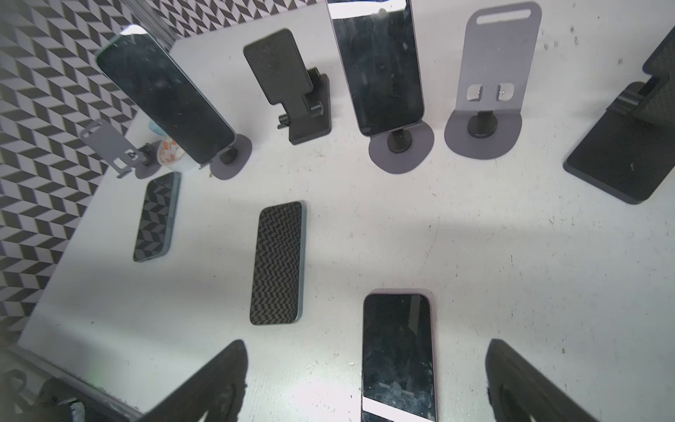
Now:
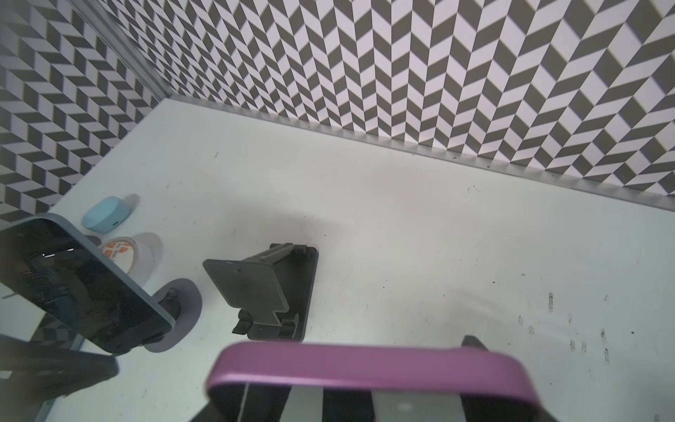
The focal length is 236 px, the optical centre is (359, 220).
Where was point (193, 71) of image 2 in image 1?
[193, 2]
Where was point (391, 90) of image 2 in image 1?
out of view
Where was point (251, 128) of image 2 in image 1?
[251, 33]
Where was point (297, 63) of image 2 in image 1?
out of view
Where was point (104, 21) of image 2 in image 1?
out of view
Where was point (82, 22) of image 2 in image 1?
out of view
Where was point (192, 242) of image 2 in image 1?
[232, 117]
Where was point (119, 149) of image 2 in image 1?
hidden
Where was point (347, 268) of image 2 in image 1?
hidden
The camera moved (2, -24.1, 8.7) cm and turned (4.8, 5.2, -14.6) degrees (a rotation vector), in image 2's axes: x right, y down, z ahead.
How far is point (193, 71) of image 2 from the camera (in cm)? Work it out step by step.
Match in image 1: (193, 2)
Lens distortion: small, but non-square pixels can throw off triangulation
Depth by eye ≈ 46.6 cm
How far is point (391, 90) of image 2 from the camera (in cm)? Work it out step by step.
Match in image 1: out of view, so can't triangulate
Depth by eye ≈ 34.1 cm
